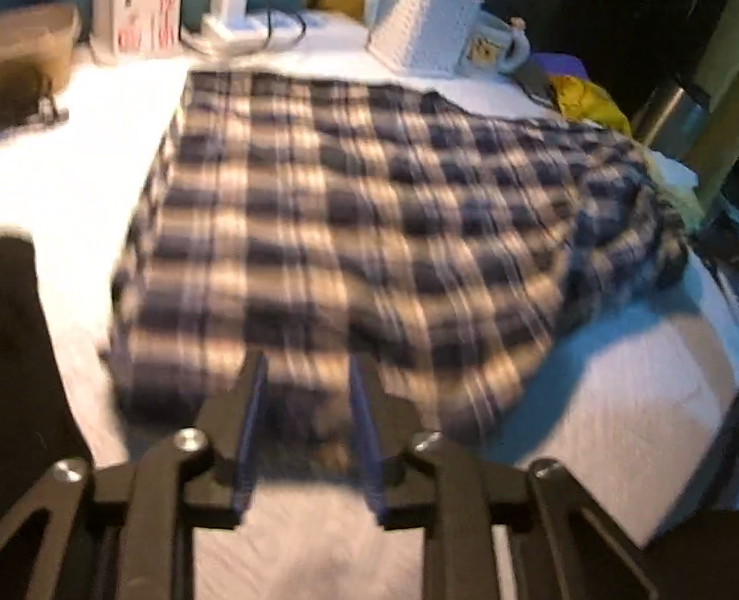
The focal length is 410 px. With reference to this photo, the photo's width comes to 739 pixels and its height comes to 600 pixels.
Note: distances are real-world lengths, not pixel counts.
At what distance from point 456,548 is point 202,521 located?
4.7cm

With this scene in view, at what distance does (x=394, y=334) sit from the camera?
0.203 m

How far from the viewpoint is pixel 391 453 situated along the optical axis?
0.079 metres

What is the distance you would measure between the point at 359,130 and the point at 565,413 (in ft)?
0.807

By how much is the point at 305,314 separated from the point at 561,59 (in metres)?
0.708

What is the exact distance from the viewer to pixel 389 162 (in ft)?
0.896

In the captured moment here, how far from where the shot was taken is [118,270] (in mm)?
176

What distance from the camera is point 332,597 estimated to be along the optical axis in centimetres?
13.8

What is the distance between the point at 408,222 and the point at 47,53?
0.996 feet

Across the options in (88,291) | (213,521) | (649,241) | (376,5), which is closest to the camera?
(213,521)

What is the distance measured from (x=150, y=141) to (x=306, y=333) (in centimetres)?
18.1

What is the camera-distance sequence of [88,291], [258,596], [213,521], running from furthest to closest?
[88,291]
[258,596]
[213,521]

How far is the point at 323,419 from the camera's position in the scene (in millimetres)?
169

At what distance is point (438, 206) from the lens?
265mm

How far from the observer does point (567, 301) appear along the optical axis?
24.8 centimetres

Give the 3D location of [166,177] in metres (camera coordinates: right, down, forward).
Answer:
(-0.122, -0.074, 0.213)

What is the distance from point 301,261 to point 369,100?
7.00 inches

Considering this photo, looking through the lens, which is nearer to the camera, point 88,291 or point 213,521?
point 213,521

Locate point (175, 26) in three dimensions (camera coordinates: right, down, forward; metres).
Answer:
(-0.169, -0.250, 0.272)

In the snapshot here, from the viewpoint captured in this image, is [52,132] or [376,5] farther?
[376,5]

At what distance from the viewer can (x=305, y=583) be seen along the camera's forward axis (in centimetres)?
13.8

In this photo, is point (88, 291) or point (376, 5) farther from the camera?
point (376, 5)

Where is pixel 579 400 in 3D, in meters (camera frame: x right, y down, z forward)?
(0.143, 0.069, 0.241)
